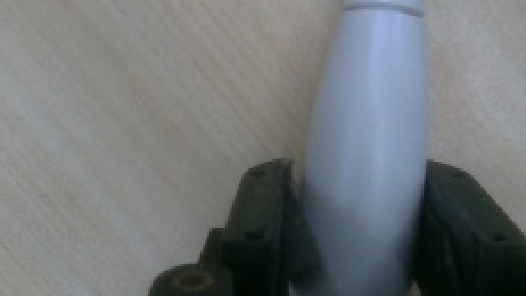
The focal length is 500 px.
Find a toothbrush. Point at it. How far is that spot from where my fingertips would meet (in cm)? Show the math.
Where the fingertips would meet: pixel (345, 194), depth ≈ 11.2 cm
Toothbrush: pixel (365, 155), depth ≈ 8.1 cm
Ahead = object depth - fingertip depth = 8.1 - 11.2 = -3.1 cm
Right of the fingertips ≈ 0.1 cm
Down from the fingertips ≈ -0.8 cm
Total distance = √(ahead² + right² + down²) = √((-3.1)² + 0.1² + (-0.8)²) = 3.2 cm
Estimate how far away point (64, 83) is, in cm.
11.3
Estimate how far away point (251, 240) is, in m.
0.073
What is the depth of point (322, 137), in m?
0.084
